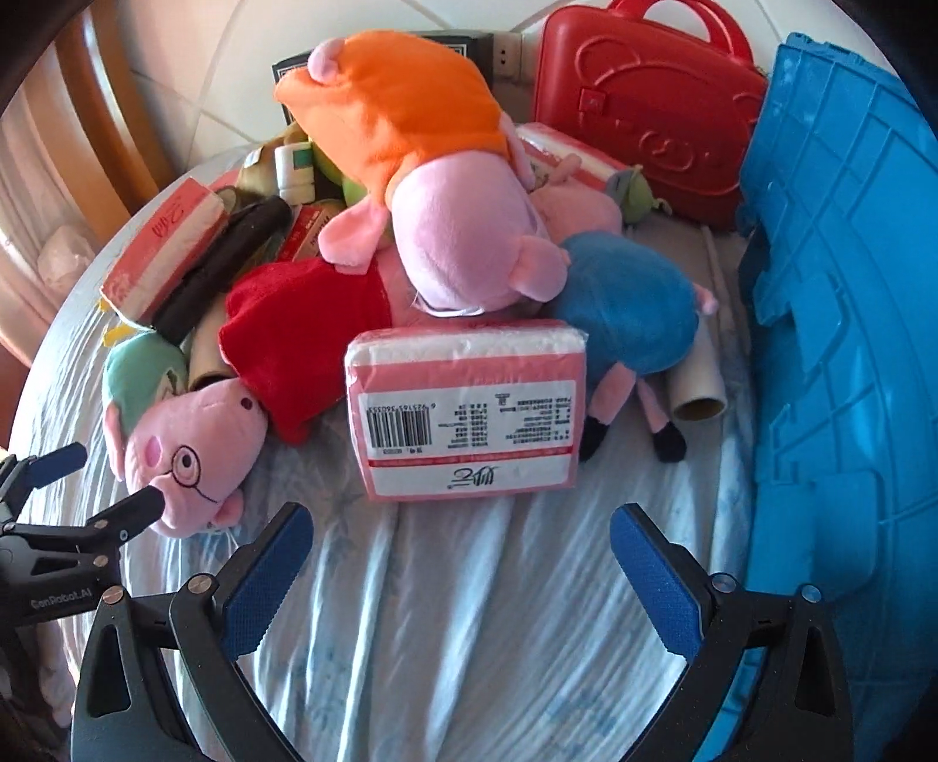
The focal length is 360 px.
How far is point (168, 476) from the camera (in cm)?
15.5
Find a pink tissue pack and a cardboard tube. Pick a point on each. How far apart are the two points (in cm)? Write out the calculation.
Pink tissue pack: pixel (457, 411), depth ≈ 16.7 cm
Cardboard tube: pixel (695, 382), depth ≈ 20.7 cm
Gap in the image plane ≈ 16.0 cm
Depth gap = 20.7 − 16.7 = 4.0 cm
Distance = √(gap in the image plane² + depth gap²) = √(16.0² + 4.0²) = 16.5 cm
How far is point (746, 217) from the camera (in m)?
0.22
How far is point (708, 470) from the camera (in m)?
0.21
